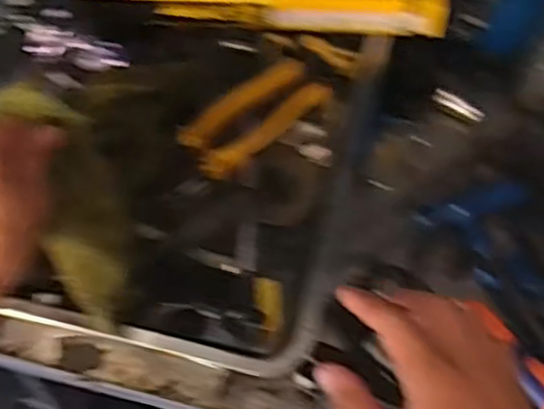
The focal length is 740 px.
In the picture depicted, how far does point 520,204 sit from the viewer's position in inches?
27.52

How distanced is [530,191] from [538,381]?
0.193m

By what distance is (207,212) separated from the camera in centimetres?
59.3

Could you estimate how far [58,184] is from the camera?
508 mm

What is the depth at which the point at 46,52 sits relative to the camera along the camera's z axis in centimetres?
66.5

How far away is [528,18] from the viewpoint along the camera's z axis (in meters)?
0.714

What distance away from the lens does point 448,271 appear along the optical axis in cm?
67.0

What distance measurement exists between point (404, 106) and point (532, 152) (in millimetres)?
136

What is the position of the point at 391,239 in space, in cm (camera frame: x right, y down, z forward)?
(11.2, 3.2, 69.1)

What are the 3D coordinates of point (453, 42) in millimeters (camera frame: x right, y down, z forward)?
(184, -165, 745)

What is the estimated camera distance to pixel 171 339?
56.2 centimetres

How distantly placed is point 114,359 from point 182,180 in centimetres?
16.9

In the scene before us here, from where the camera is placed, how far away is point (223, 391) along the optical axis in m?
0.632

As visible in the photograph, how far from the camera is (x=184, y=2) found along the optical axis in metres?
0.680

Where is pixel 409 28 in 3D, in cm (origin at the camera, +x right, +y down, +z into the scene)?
(12.7, -16.2, 67.4)
